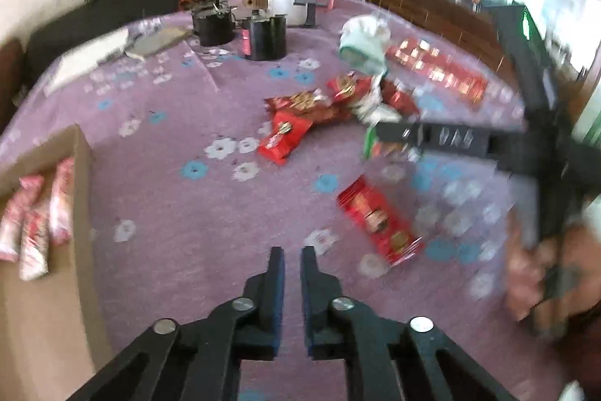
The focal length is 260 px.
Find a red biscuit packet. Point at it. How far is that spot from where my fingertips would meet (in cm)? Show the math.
Where the fingertips would meet: at (291, 255), depth: about 13.1 cm
Red biscuit packet: at (381, 222), depth: about 16.3 cm
Ahead = object depth - fingertip depth = 16.3 - 13.1 = 3.2 cm
Right of the fingertips: about 6.0 cm
Down from the fingertips: about -1.2 cm
Total distance = sqrt(ahead^2 + right^2 + down^2) = sqrt(3.2^2 + 6.0^2 + (-1.2)^2) = 6.9 cm
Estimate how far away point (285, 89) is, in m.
0.266
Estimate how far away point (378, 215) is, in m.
0.165
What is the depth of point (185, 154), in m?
0.205
